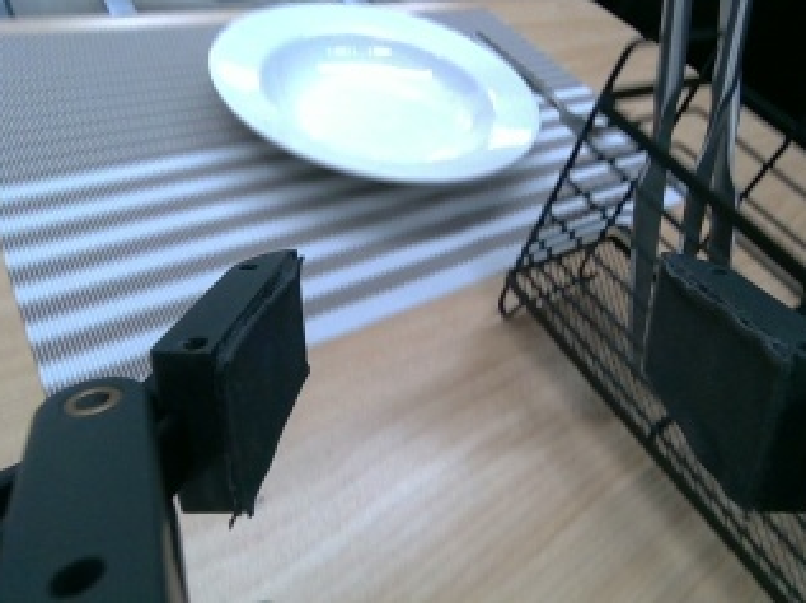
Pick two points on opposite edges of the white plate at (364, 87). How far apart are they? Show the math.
True size ≈ 20.5 cm
Edge pixels: (209, 56), (537, 128)
Size in the image = √((537 - 209)² + (128 - 56)²) = 336 px
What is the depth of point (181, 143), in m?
0.323
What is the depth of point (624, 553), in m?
0.223
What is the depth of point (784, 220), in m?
0.421
